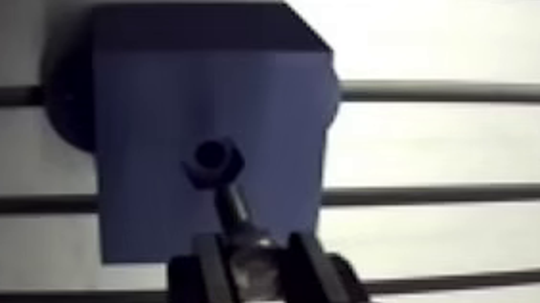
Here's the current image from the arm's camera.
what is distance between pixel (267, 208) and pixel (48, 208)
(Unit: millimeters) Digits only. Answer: 116
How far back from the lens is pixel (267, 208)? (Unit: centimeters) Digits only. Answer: 24.6
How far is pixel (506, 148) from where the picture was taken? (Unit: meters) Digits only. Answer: 0.336
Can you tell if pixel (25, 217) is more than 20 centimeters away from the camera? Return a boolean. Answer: True
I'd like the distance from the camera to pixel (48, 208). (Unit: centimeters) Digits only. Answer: 31.1
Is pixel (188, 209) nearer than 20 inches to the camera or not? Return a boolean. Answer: True
